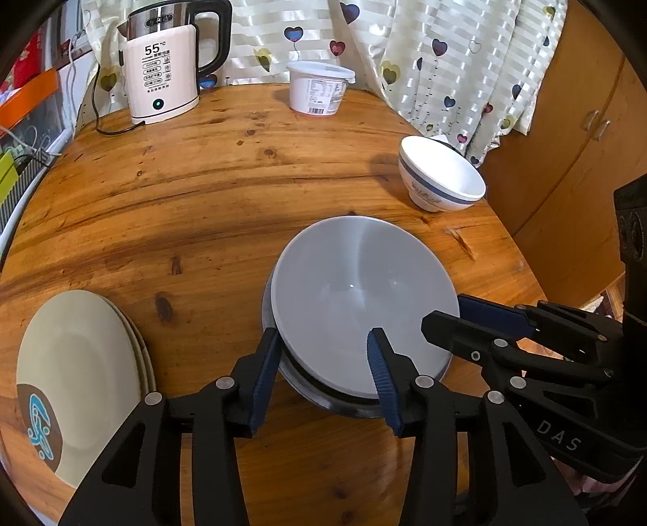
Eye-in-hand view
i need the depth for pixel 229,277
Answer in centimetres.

around 18.8 cm

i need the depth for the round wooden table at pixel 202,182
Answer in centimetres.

around 23.9 cm

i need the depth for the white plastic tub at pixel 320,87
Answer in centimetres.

around 31.8 cm

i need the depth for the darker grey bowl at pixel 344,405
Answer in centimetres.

around 10.8 cm

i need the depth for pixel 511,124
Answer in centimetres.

around 59.3 cm

